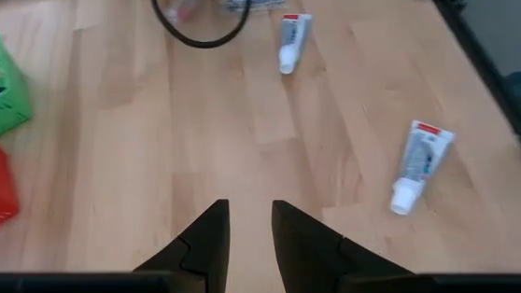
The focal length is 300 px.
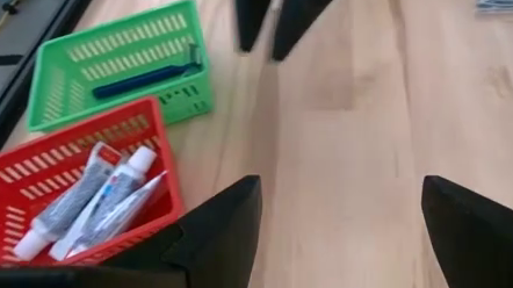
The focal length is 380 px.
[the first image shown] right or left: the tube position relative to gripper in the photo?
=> right
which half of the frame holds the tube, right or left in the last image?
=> left
